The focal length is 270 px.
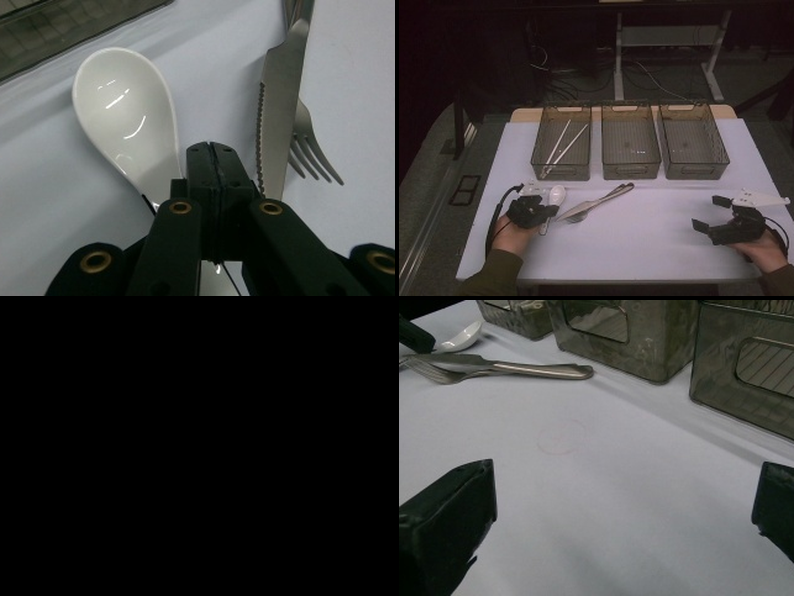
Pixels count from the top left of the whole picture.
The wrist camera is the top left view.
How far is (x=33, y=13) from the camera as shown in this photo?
4.56 inches

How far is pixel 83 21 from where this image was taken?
0.137 m

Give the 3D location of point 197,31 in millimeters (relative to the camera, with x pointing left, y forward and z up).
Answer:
(1, 164, 72)

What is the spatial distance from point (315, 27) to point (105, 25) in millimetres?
135

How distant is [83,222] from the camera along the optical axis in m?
0.108

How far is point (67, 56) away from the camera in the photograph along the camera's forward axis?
142 mm

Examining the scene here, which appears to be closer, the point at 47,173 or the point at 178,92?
the point at 47,173

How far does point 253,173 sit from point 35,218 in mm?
98

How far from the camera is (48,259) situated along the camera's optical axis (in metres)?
0.101

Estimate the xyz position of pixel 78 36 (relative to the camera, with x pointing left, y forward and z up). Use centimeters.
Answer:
(6.5, 14.1, 6.0)

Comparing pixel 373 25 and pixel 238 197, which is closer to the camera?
pixel 238 197

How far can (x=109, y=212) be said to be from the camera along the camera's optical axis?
112 mm

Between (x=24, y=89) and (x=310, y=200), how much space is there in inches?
5.94

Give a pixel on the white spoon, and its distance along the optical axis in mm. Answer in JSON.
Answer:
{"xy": [126, 113], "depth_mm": 128}

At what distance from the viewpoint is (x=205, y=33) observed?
0.541 feet

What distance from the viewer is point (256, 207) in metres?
0.070

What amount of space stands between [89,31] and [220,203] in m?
0.123

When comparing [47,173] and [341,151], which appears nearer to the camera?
[47,173]
